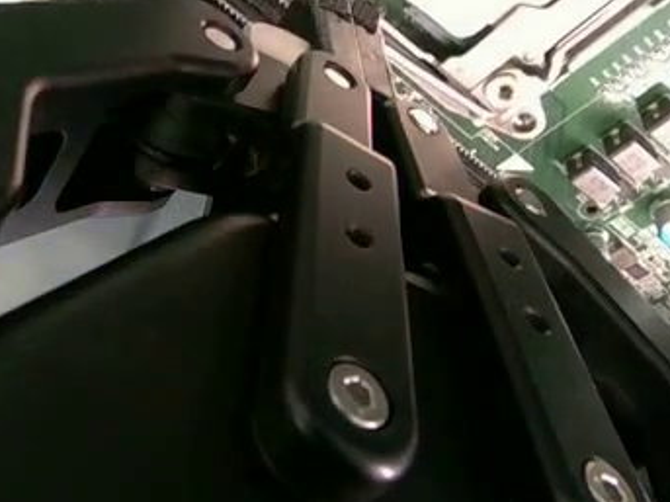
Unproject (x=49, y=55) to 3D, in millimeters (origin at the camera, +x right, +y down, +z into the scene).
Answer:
(-35, -24, 90)

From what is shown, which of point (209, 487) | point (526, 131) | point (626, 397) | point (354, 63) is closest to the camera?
point (209, 487)

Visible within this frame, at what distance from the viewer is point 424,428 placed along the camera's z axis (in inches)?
3.25

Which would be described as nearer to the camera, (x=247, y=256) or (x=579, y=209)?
(x=247, y=256)

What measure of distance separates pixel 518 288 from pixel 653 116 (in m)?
0.099

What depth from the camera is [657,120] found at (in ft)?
0.579

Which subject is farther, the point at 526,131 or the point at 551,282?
the point at 526,131

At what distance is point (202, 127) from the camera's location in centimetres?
11.4

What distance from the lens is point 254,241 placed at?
0.300ft

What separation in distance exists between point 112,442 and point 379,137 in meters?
0.080

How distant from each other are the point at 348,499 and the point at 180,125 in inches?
2.50

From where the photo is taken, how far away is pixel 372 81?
0.451 ft

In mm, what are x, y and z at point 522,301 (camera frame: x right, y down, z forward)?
(23, 6, 98)

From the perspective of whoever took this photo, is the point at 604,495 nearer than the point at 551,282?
Yes

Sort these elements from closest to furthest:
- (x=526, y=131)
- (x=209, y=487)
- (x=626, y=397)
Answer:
(x=209, y=487), (x=626, y=397), (x=526, y=131)

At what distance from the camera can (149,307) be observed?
75mm

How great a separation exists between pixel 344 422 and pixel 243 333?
1.7cm

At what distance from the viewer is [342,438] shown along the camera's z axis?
67 mm

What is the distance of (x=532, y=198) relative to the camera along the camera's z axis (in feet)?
0.448

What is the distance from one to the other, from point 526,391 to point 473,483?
0.036ft

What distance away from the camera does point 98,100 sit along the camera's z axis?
9.6 cm

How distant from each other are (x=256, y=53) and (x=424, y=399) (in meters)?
0.062

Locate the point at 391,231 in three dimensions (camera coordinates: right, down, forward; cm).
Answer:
(0.7, -0.3, 9.5)
